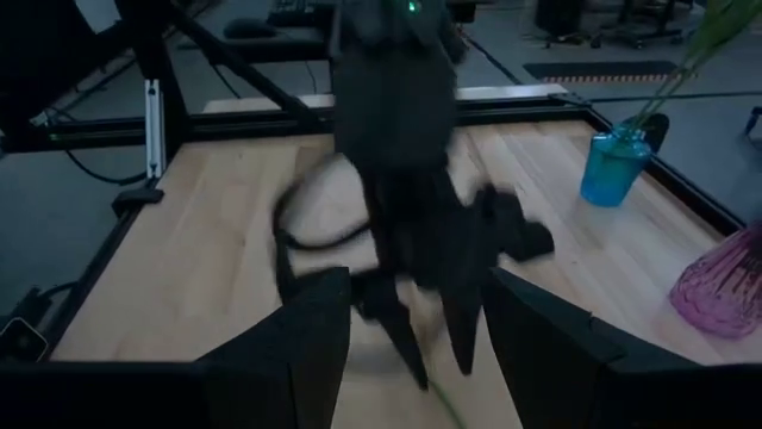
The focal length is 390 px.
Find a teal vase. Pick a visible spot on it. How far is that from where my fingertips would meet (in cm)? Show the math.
Where the fingertips would meet: at (422, 282), depth ≈ 10.9 cm
Teal vase: at (620, 149), depth ≈ 46.2 cm
Forward = object depth - fingertip depth = 46.2 - 10.9 = 35.3 cm
Right of the fingertips ≈ 27.3 cm
Down from the fingertips ≈ -9.9 cm
Straight-line distance = sqrt(forward^2 + right^2 + down^2) = sqrt(35.3^2 + 27.3^2 + (-9.9)^2) = 45.7 cm
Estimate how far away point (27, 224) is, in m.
0.486
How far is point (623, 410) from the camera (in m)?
0.052
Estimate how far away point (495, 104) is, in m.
0.726
